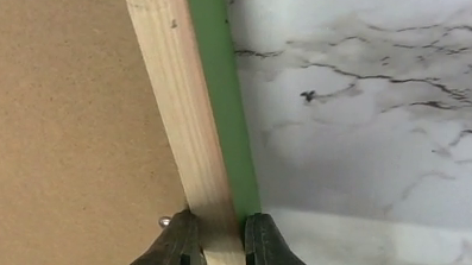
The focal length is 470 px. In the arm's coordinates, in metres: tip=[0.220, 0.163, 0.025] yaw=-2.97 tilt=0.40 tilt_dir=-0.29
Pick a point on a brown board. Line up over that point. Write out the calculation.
Brown board: pixel (20, 175)
Spot straight below the gripper: (225, 224)
Error right in the picture ≈ -0.087 m
Error up in the picture ≈ -0.007 m, after correcting for the viewing angle (in raw pixels, the point is above the landing spot)
Picture right, in the arm's axes = (cos(yaw), sin(yaw)) = (cos(-2.97), sin(-2.97)) = (-0.985, -0.171)
Picture up, in the arm's axes = (-sin(yaw), cos(yaw)) = (0.171, -0.985)
Move = error right · picture right + error up · picture up = -0.087 · (-0.985, -0.171) + (-0.007) · (0.171, -0.985) = (0.084, 0.022) m
New position = tip + move = (0.220, 0.163) + (0.084, 0.022) = (0.304, 0.185) m
Length of the move = √(0.084² + 0.022²) = 0.087 m
Lined up before moving (within 0.02 m)? 0.087 ≥ 0.02, so no
